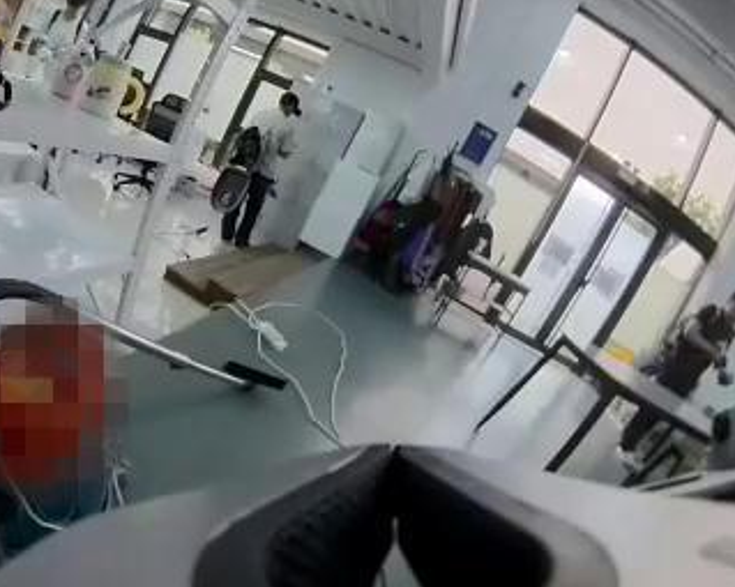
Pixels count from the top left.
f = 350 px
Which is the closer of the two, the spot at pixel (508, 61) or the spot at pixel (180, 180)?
the spot at pixel (508, 61)
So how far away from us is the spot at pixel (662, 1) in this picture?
8.2 ft
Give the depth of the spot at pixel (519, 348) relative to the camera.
13.1 ft
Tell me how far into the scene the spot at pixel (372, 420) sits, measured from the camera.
5.1 ft
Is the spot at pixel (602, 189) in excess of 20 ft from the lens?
no
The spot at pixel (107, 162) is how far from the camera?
12.1 ft
